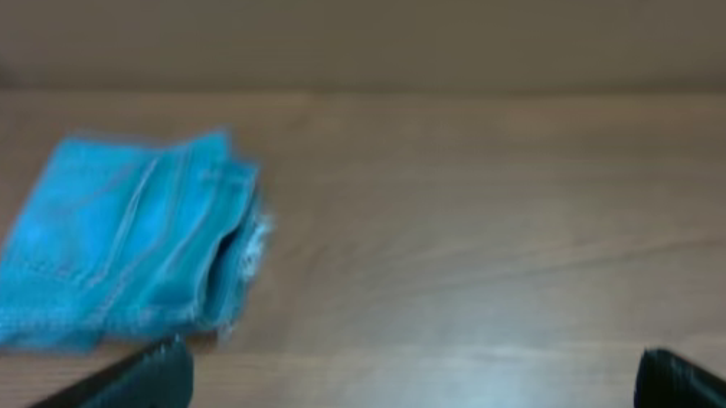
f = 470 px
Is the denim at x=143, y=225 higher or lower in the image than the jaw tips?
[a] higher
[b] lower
[a]
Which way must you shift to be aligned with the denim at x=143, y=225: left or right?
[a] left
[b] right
[a]
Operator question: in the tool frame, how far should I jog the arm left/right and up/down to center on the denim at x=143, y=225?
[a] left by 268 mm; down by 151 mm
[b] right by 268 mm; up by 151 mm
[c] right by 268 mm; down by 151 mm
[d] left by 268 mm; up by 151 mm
[a]
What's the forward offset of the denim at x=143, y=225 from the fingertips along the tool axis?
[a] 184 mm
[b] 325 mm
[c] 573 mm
[b]
